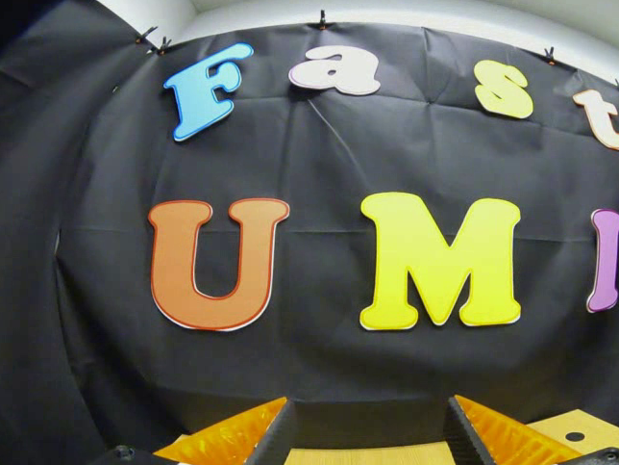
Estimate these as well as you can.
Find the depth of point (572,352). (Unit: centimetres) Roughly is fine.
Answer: It's about 47 cm away.
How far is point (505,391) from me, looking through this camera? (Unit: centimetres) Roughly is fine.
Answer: Looks like 48 cm.
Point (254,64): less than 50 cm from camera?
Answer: nope
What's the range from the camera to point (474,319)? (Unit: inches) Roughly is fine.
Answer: 20 in or so.
